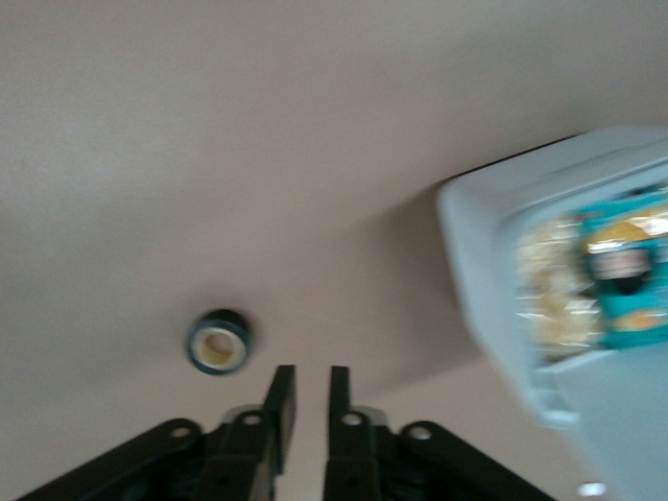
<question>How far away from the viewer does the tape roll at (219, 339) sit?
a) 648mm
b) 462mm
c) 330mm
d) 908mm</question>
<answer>c</answer>
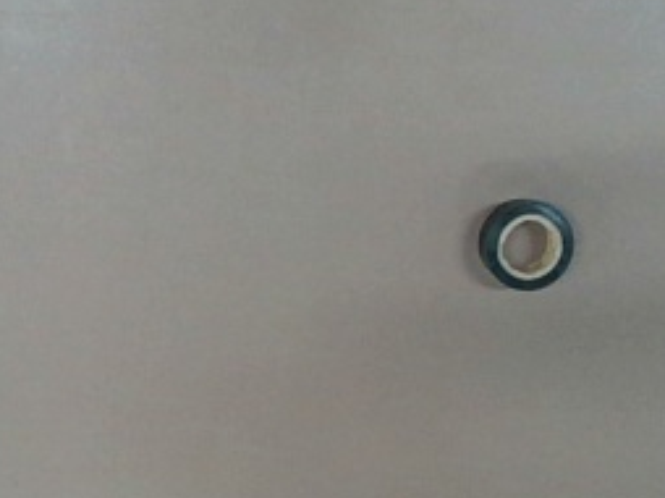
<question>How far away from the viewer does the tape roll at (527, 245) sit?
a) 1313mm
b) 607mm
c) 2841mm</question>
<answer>b</answer>
